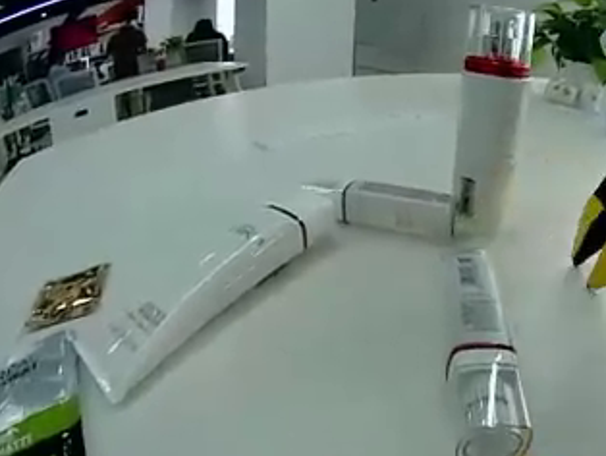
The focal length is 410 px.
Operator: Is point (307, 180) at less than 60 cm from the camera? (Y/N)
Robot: Y.
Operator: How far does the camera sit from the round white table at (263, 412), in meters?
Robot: 0.161
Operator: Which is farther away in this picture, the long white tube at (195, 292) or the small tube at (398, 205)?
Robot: small tube
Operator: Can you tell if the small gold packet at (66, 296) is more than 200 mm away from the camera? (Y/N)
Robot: Y.
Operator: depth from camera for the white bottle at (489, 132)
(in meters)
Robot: 0.244
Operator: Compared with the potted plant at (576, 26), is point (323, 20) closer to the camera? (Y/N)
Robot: N.
